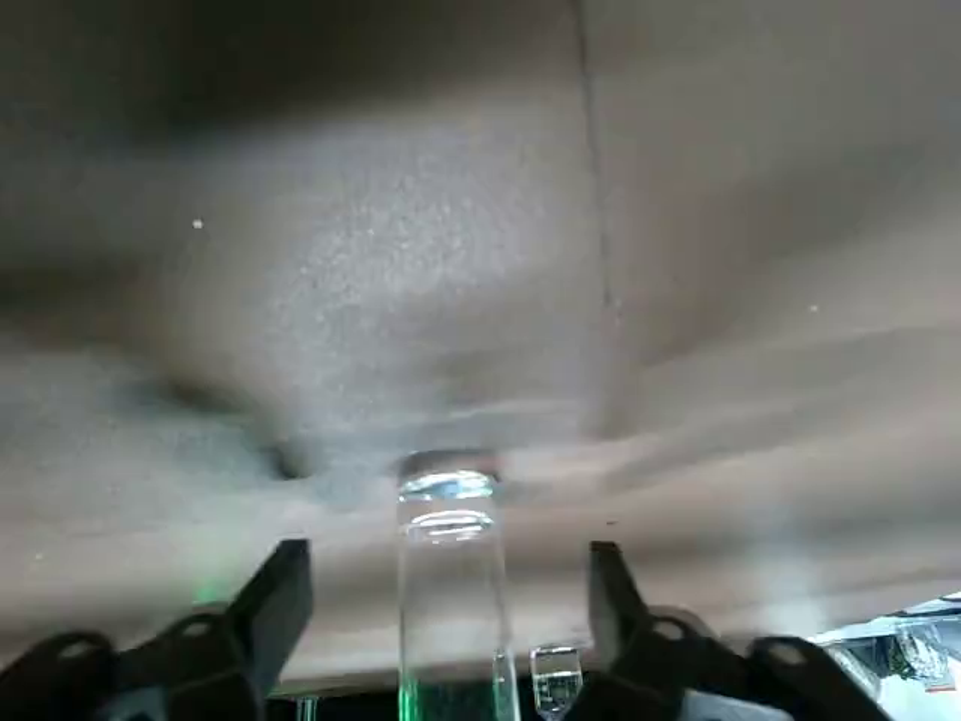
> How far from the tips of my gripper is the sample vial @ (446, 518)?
roughly 0.7 in
